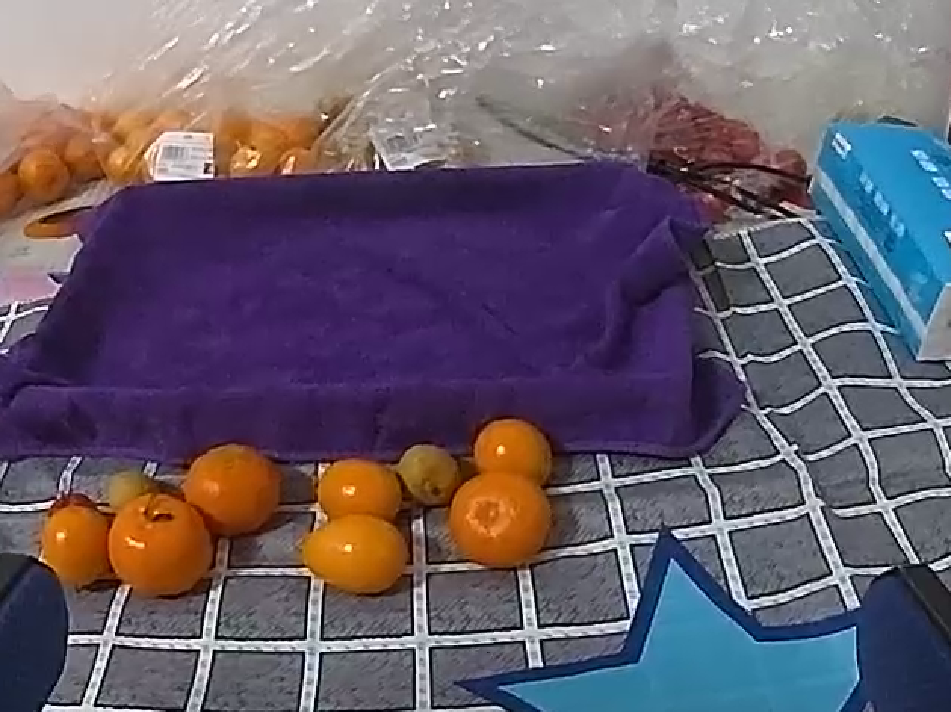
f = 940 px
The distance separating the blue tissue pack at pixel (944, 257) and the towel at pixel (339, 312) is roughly 32.7 centimeters.
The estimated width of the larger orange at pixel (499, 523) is 4.1 centimeters.
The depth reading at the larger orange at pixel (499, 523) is 36.5 centimeters.
